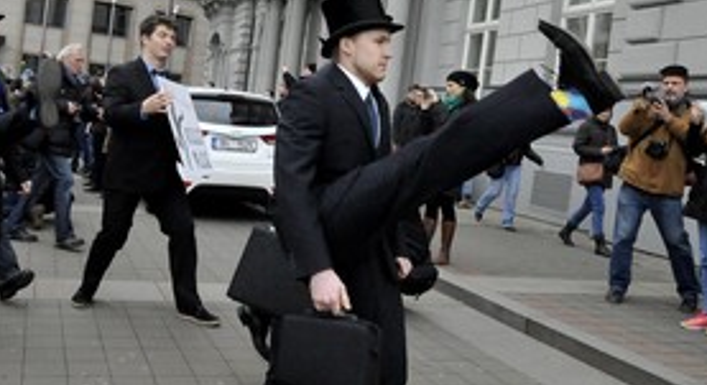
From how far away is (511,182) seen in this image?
1193 cm

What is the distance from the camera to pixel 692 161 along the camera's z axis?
7.15 meters

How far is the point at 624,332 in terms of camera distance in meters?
6.45

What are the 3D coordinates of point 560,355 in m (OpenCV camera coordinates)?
(1.39, 1.09, 6.06)

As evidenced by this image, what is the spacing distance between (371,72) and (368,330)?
97cm

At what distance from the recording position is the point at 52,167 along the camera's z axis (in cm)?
774

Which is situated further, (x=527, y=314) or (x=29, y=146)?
(x=527, y=314)

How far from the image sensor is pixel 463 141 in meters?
2.64

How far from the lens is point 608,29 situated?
43.3 ft

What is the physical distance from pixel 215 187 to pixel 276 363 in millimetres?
7307

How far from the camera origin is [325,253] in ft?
9.48

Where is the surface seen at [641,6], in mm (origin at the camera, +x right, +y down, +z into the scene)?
(3809, -2504, 11506)

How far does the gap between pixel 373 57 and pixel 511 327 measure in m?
3.98

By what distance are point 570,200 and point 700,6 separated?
343 centimetres

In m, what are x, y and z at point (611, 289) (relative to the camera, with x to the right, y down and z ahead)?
(2.18, 0.81, 7.61)

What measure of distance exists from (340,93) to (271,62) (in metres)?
27.7

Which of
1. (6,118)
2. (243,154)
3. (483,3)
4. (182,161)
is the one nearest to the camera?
(6,118)

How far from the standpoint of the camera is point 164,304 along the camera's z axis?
238 inches

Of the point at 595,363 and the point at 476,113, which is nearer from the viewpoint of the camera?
the point at 476,113

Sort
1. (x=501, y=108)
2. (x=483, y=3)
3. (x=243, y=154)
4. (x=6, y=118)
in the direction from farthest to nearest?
(x=483, y=3), (x=243, y=154), (x=6, y=118), (x=501, y=108)

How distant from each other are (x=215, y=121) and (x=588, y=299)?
185 inches

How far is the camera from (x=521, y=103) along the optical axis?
259 cm

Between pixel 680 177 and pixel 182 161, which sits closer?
pixel 182 161
